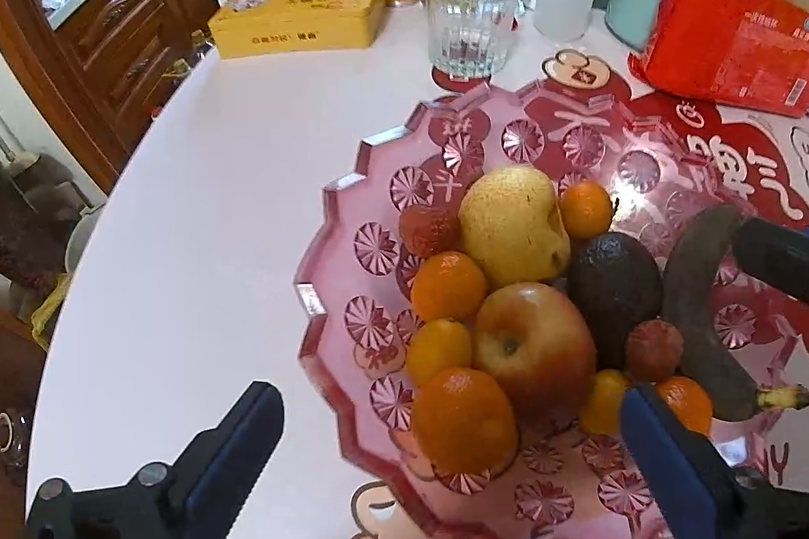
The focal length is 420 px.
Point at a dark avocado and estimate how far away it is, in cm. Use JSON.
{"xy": [613, 280], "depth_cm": 21.1}
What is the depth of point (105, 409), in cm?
21.2
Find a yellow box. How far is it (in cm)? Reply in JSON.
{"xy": [303, 13], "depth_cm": 34.0}
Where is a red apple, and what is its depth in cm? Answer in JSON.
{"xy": [534, 342], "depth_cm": 18.2}
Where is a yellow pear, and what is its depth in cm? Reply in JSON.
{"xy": [511, 225], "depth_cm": 20.9}
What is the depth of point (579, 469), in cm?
18.8
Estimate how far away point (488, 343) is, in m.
0.194
